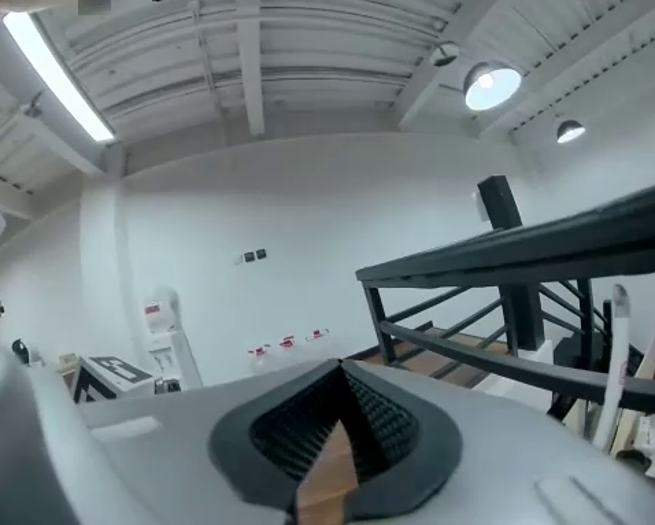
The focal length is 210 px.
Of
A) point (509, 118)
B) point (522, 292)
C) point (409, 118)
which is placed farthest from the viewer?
point (509, 118)

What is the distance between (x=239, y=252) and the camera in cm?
198.5

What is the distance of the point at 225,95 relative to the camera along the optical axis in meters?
1.65

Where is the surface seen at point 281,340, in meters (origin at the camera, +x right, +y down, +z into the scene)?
(-0.460, 0.771, 1.971)

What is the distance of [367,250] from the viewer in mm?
2237

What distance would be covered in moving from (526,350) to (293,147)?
2.84 meters

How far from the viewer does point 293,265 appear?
2077 mm

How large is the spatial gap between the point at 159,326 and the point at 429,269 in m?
2.19

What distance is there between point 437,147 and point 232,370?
3.90m

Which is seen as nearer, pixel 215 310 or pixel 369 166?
pixel 215 310

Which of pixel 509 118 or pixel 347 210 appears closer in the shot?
pixel 347 210

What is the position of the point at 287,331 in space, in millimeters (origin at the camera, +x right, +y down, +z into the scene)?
(-406, 680, 1999)

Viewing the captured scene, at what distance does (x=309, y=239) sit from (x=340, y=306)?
771 mm

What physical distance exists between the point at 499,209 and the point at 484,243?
1195mm

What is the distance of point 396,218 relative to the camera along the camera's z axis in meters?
2.34

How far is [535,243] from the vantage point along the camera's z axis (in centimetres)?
18.0

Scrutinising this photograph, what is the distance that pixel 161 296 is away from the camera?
5.447 feet

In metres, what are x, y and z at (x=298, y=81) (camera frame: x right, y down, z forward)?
(-0.345, -1.885, 1.740)

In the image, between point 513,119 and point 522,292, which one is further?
point 513,119

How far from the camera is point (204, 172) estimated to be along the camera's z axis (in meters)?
1.95

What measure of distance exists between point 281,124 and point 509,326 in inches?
112.50

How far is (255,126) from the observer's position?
1902 millimetres

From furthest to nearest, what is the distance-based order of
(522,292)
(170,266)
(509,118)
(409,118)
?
1. (509,118)
2. (409,118)
3. (170,266)
4. (522,292)
